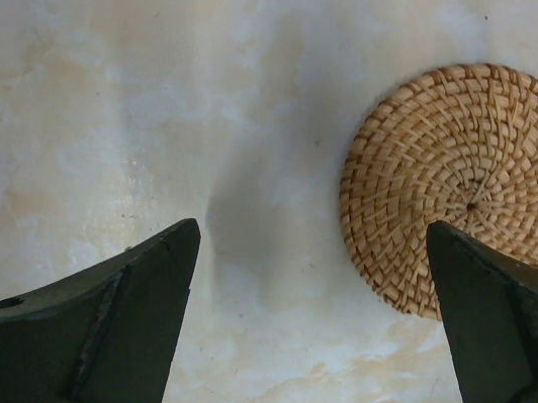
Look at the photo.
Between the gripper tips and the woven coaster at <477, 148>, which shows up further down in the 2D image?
The gripper tips

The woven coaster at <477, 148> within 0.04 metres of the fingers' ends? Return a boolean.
False

